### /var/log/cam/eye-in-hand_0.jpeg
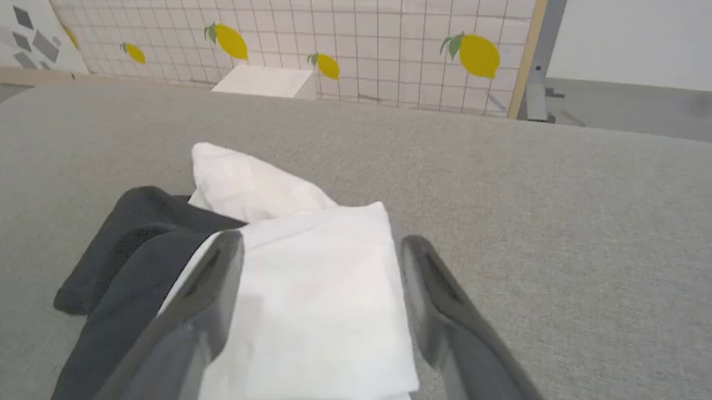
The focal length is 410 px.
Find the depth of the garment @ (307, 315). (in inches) 7.9 in
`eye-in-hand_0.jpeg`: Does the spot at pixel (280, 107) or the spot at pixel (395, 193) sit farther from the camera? The spot at pixel (280, 107)
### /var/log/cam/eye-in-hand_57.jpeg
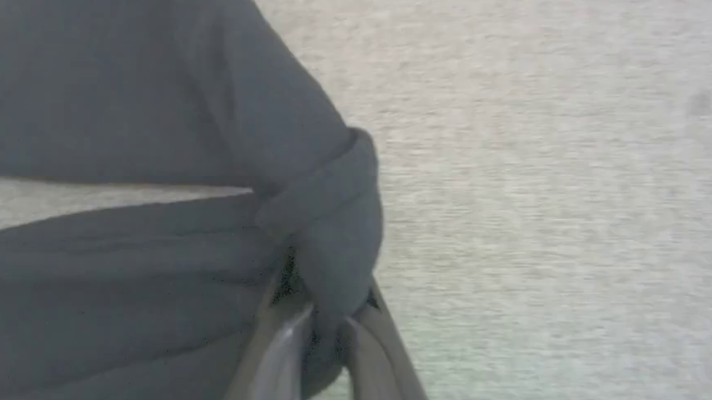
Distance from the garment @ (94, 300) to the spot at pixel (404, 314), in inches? 3.8 in
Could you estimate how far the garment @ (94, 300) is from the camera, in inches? 4.7 in
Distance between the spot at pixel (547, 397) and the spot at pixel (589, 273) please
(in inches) 1.6 in
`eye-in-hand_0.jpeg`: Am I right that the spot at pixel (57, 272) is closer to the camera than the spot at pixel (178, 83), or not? Yes
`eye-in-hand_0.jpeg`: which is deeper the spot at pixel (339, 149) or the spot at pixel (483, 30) The spot at pixel (483, 30)
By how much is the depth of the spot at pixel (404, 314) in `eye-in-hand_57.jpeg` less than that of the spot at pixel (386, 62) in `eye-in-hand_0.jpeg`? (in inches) 31.8 in
